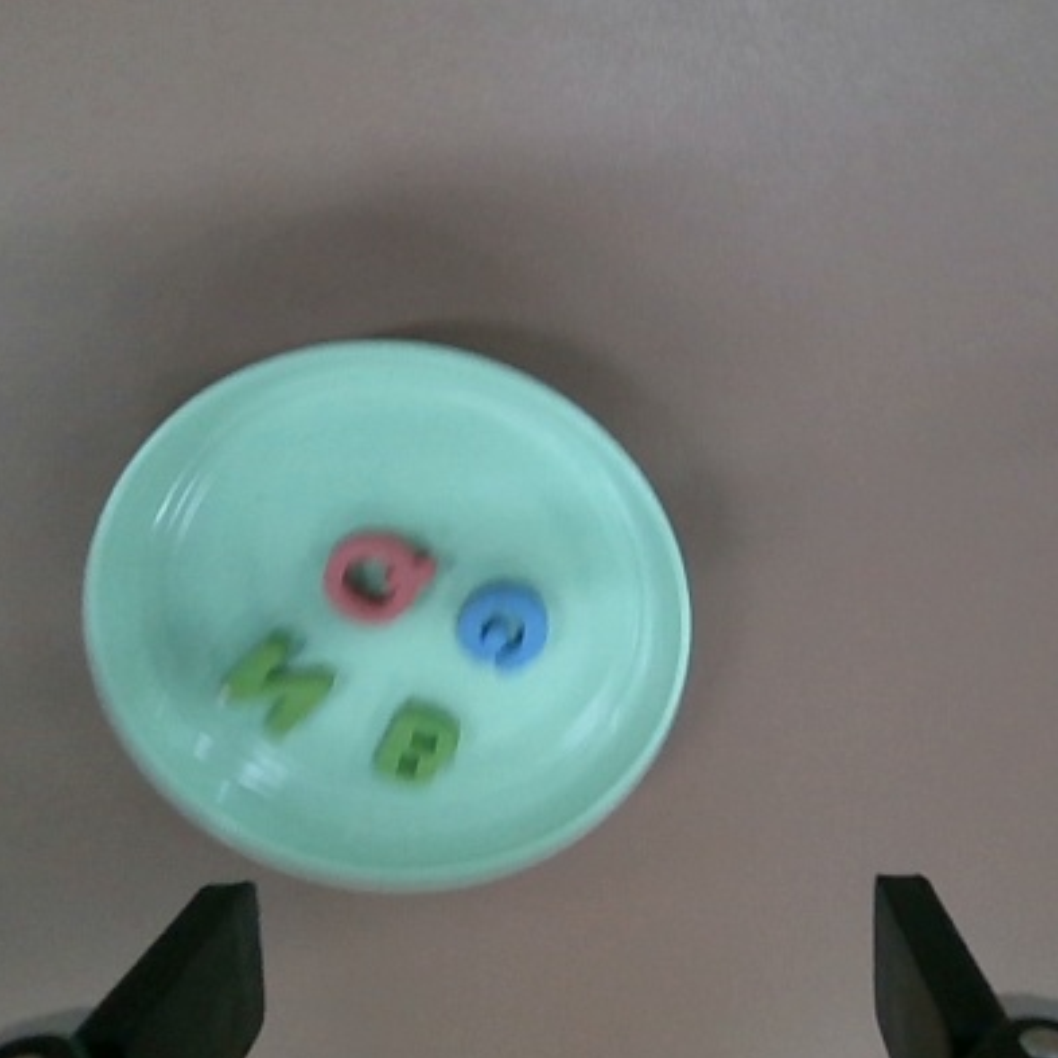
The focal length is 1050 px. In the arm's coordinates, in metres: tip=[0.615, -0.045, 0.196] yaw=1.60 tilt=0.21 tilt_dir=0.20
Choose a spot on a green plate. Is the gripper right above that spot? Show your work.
Green plate: pixel (321, 445)
Spot straight below the gripper: (575, 501)
Error right in the picture: about -0.083 m
Error up in the picture: about 0.022 m
Picture right, in the arm's axes = (cos(yaw), sin(yaw)) = (cos(1.60), sin(1.60)) = (-0.029, 1.000)
Picture up, in the arm's axes = (-sin(yaw), cos(yaw)) = (-1.000, -0.029)
Move = error right * picture right + error up * picture up = -0.083 * (-0.029, 1.000) + 0.022 * (-1.000, -0.029) = (-0.020, -0.084) m
Target = tip + move = (0.615, -0.045) + (-0.020, -0.084) = (0.595, -0.129) m
Distance to move = sqrt((-0.020)^2 + (-0.084)^2) = 0.086 m
Lined up (within 0.02 m)? 0.086 >= 0.02, so no
